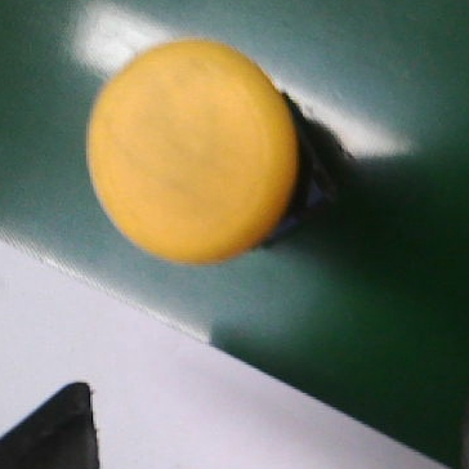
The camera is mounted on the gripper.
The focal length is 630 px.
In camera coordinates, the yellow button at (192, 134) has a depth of 101 millimetres.
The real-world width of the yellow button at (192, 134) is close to 35 millimetres.
